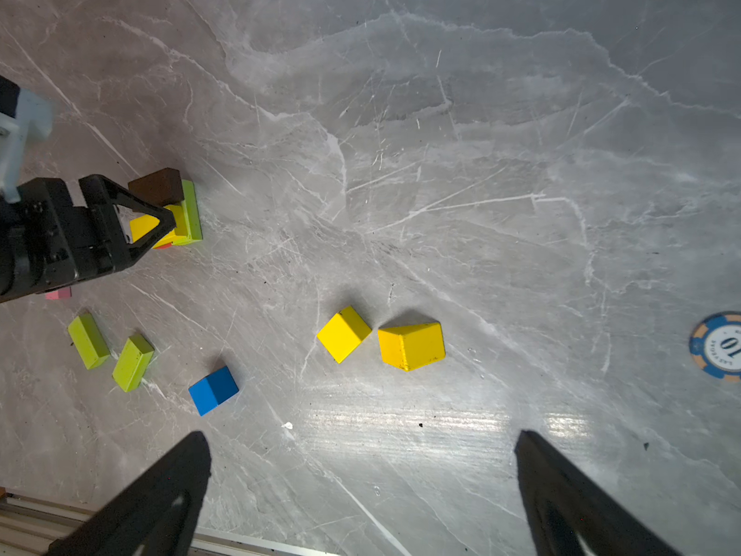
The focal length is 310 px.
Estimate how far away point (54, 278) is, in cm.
21.5
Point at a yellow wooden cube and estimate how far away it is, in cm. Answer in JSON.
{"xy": [343, 334], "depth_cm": 25.6}
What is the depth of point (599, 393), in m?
0.22
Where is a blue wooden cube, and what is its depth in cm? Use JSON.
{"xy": [213, 389], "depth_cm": 31.3}
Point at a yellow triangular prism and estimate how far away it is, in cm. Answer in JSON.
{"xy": [411, 345], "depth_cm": 24.4}
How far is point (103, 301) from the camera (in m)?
0.40
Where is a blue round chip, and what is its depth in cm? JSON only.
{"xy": [732, 345], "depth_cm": 19.7}
